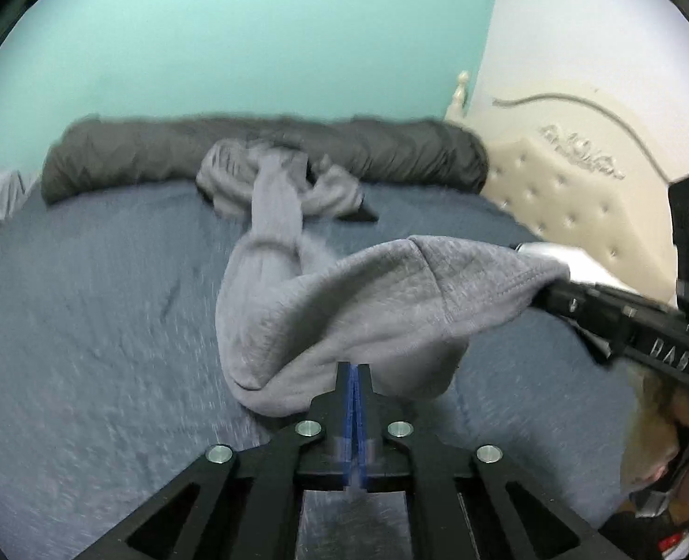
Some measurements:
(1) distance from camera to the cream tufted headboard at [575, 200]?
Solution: Its depth is about 69 centimeters.
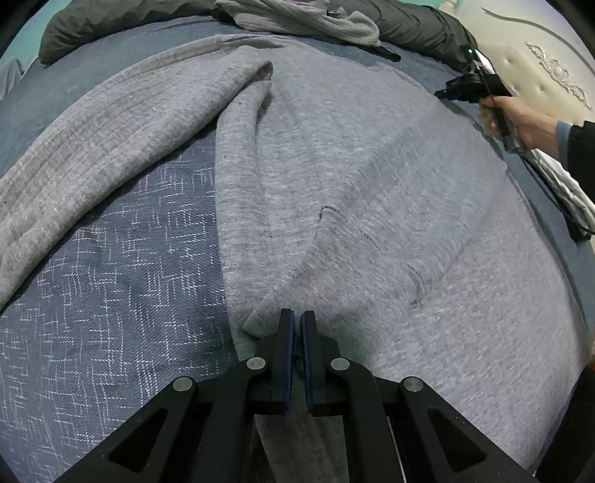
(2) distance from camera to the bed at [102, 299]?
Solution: Its depth is about 9 centimeters.
